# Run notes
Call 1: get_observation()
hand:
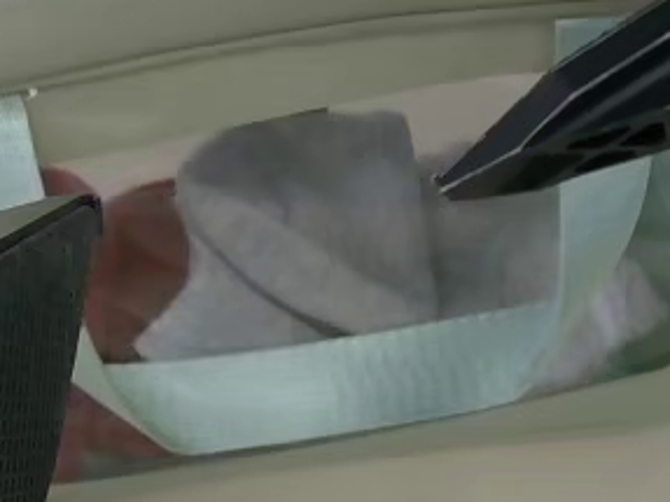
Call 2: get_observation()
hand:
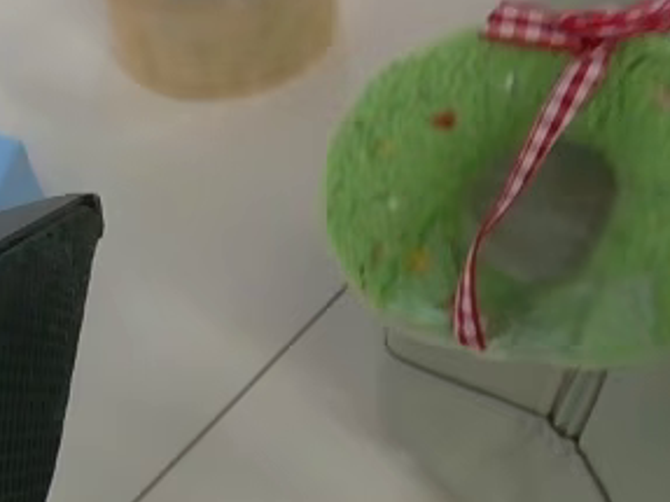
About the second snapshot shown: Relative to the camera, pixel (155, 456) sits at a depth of 11.2 inches.
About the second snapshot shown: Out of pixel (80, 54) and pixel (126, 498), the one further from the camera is pixel (80, 54).
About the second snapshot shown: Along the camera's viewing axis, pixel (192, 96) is 15.0 inches out.
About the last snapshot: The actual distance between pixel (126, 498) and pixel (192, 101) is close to 6.8 inches.
